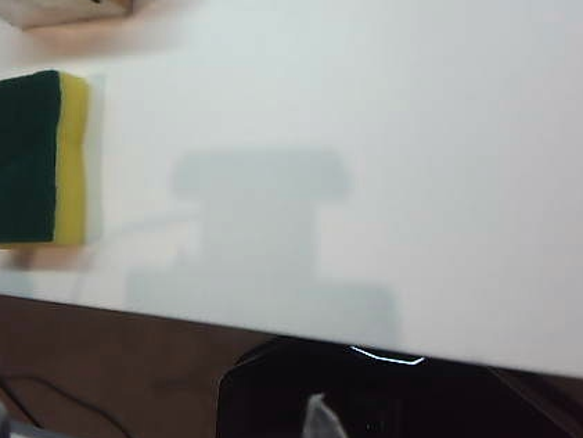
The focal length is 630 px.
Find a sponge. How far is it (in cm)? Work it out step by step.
Location: (31, 161)
Edge pixels: (26, 244), (32, 74)
Size in pixels = sqrt((32 - 26)^2 + (244 - 74)^2) = 170 px
Real size ≈ 10.1 cm
Distance = focal length * real size / size in pixels = 630 * 10.1 / 170 = 37.4 cm
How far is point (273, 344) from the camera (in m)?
1.076
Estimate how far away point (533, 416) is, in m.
0.823
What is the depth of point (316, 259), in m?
0.302
